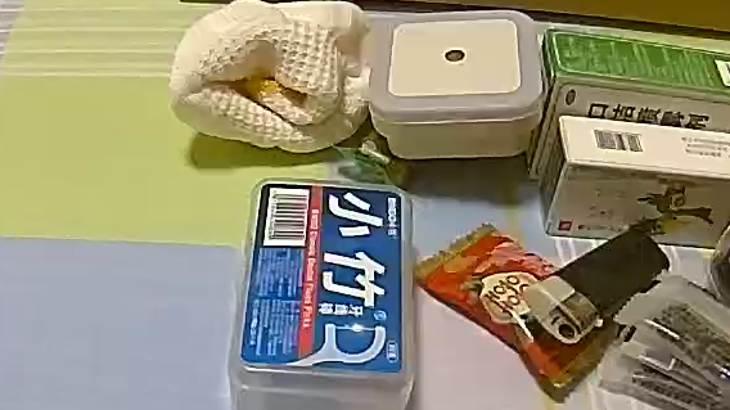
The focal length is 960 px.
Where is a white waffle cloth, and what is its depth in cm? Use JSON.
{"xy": [270, 72], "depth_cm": 35.8}
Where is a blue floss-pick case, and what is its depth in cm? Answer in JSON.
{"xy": [328, 307], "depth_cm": 29.4}
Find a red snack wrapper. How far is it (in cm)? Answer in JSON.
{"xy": [495, 294], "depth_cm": 32.4}
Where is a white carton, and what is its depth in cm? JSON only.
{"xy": [701, 185], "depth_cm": 33.8}
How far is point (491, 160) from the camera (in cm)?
38.5
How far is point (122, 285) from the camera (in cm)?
33.6
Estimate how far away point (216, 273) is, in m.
0.342
